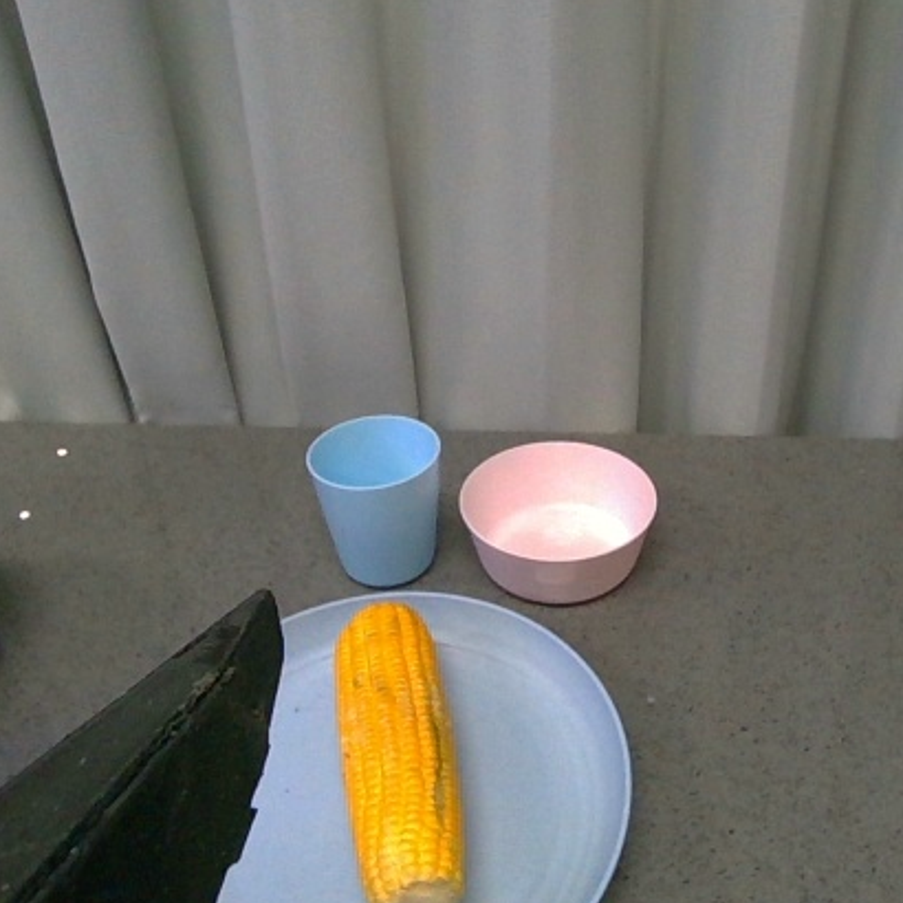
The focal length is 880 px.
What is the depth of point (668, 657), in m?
0.480
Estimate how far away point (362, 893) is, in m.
0.359
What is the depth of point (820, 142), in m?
0.595
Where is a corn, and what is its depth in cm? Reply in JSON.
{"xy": [390, 712], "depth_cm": 38.8}
